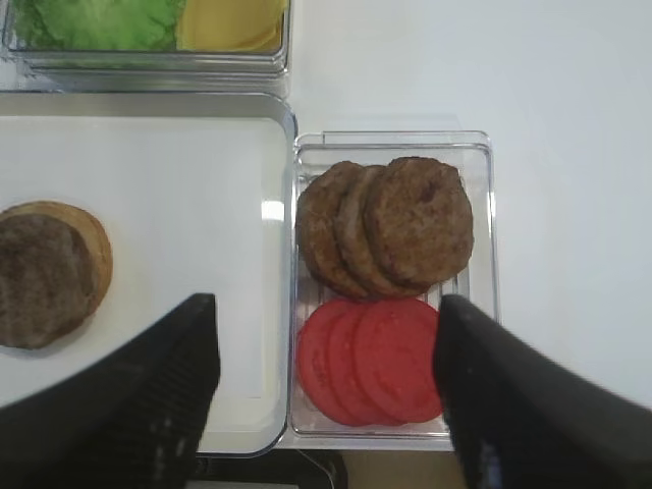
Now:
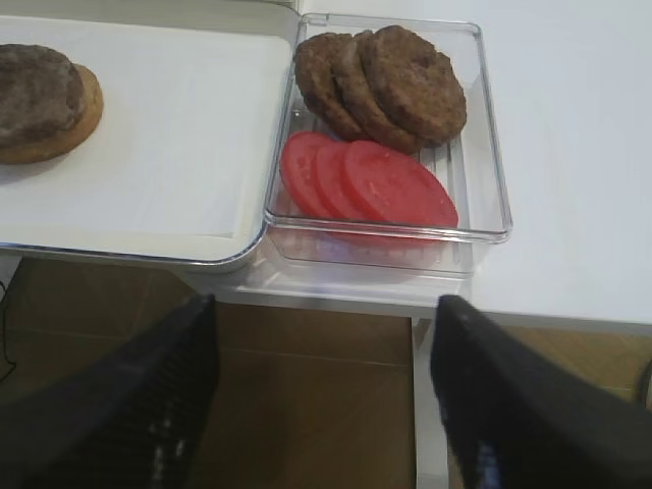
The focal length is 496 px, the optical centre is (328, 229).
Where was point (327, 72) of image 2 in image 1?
[330, 239]
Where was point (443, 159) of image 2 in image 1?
[451, 282]
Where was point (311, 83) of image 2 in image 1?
[315, 264]
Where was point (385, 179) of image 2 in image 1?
[394, 352]
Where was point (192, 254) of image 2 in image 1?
[228, 422]
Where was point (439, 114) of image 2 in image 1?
[445, 263]
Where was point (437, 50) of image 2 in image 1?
[443, 163]
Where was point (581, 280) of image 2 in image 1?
hidden
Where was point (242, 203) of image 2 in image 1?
[264, 355]
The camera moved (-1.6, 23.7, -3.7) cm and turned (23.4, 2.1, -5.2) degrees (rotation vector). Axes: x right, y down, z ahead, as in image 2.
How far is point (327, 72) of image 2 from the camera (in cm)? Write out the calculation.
In image 1: (330, 239)
Lens distortion: small
With the camera's turn undone = (330, 239) rotated by (-23.4, -2.1, 5.2) degrees = (300, 455)
Disparity in y = 455 - 72 = 383 px
Pixels from centre = 455 - 229 = 226 px
Depth = (focal length * move down - pixels from centre * move ahead) / disparity = (496 * 23.7 - 226 * (-3.7)) / 383 = (11755.2 - (-836.2)) / 383 = 12591.4 / 383 = 32.9 cm
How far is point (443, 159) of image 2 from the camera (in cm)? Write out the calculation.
In image 1: (451, 282)
Lens distortion: small
With the camera's turn undone = (451, 282) rotated by (-23.4, -2.1, 5.2) degrees = (432, 520)
Disparity in y = 520 - 159 = 361 px
Pixels from centre = 520 - 229 = 291 px
Depth = (focal length * move down - pixels from centre * move ahead) / disparity = (496 * 23.7 - 291 * (-3.7)) / 361 = (11755.2 - (-1076.7)) / 361 = 12831.9 / 361 = 35.5 cm
